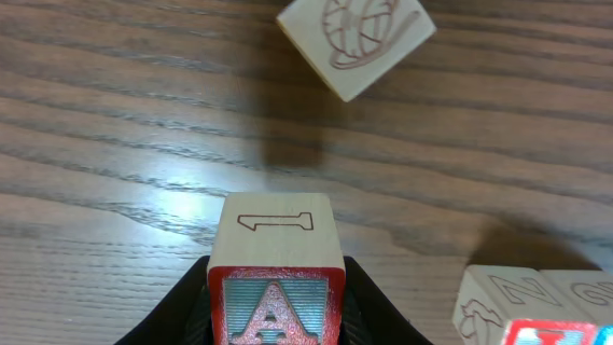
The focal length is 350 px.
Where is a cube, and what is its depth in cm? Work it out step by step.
Position in the image: (276, 264)
Opposite edges: (208, 268), (344, 268)
Apparent size = 344 - 208 = 136 px
Physical size: about 3.0 cm
Distance from the camera = focal length * physical size / apparent size = 350 * 3.0 / 136 = 7.7 cm
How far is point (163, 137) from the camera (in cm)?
13.0
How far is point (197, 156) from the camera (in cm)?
13.2
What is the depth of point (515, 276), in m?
0.138
